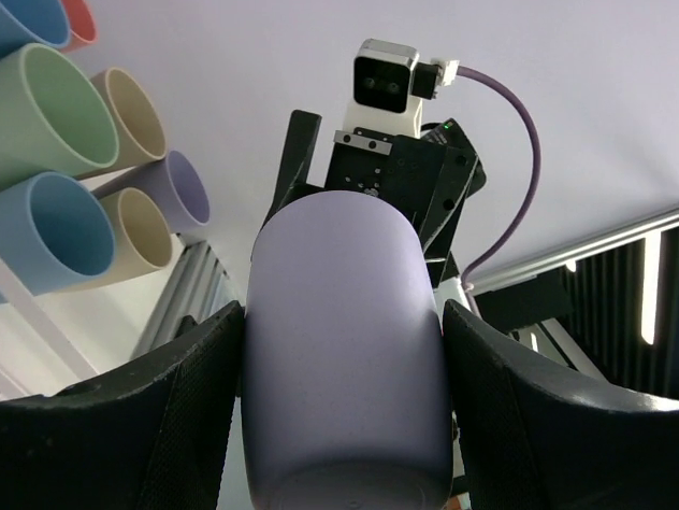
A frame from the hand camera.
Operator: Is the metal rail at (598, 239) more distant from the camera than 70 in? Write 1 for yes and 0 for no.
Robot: 0
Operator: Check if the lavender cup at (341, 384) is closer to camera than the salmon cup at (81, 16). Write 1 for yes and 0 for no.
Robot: 1
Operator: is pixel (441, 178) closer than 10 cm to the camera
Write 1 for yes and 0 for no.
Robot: 0
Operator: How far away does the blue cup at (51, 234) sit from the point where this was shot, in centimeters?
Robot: 32.1
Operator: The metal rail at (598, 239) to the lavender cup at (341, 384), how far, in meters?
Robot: 0.897
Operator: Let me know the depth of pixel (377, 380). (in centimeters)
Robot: 11.1
